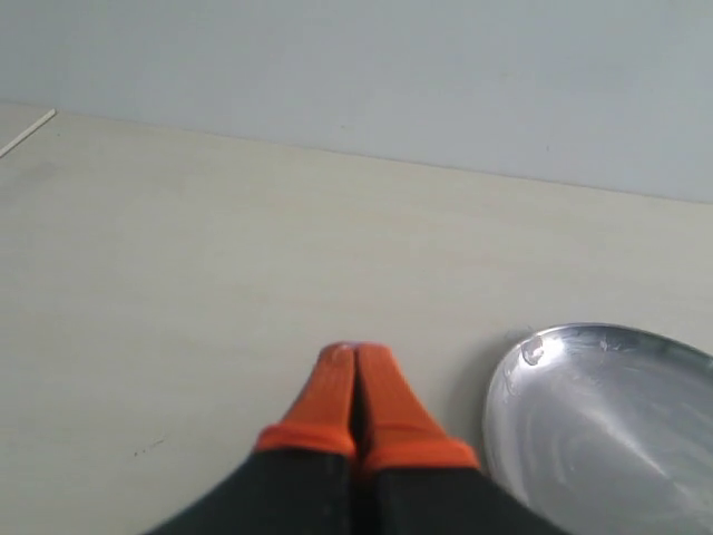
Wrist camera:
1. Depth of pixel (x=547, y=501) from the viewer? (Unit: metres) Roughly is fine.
Around 0.33 m.
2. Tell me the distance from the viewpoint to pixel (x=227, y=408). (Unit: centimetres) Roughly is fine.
36 cm or so.
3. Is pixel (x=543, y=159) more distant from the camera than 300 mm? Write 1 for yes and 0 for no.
1
